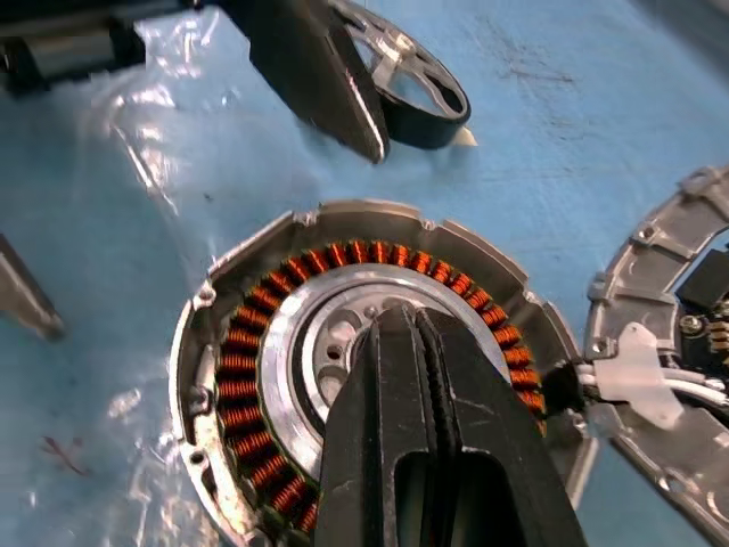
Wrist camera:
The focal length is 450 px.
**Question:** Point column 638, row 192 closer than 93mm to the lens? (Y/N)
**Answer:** N

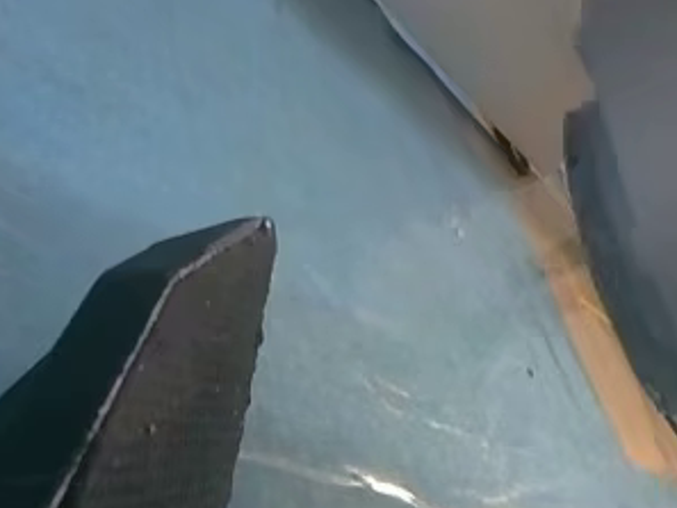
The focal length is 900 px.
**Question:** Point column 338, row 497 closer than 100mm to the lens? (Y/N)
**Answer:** N

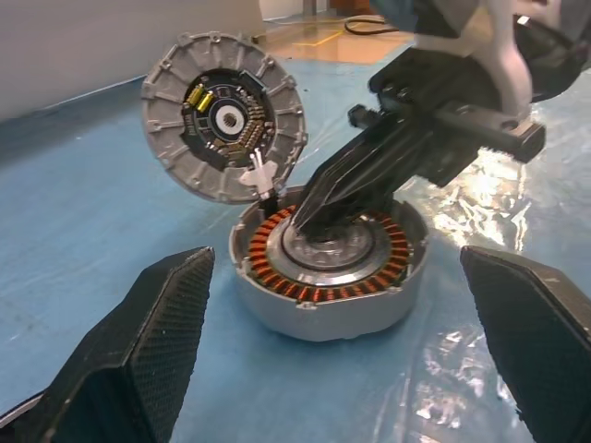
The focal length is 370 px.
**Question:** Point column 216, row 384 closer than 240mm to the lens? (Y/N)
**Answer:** Y

